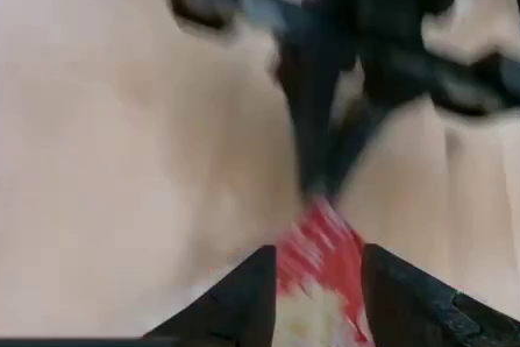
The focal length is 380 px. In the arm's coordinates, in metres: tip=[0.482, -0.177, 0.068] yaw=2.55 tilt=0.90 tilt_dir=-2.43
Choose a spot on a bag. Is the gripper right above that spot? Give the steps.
Bag: at (317, 283)
Spot straight below the gripper: (260, 315)
Gap right in the picture ≈ 0.022 m
Gap up in the picture ≈ 0.012 m
Picture right, in the arm's axes = (cos(yaw), sin(yaw)) = (cos(2.55), sin(2.55)) = (-0.830, 0.558)
Picture up, in the arm's axes = (-sin(yaw), cos(yaw)) = (-0.558, -0.830)
Move = gap right · picture right + gap up · picture up = 0.022 · (-0.830, 0.558) + 0.012 · (-0.558, -0.830) = (-0.025, 0.002) m
New position = tip + move = (0.482, -0.177) + (-0.025, 0.002) = (0.457, -0.175) m
Length of the move = √((-0.025)² + 0.002²) = 0.025 m
Lined up (within 0.02 m)? 0.025 ≥ 0.02, so no
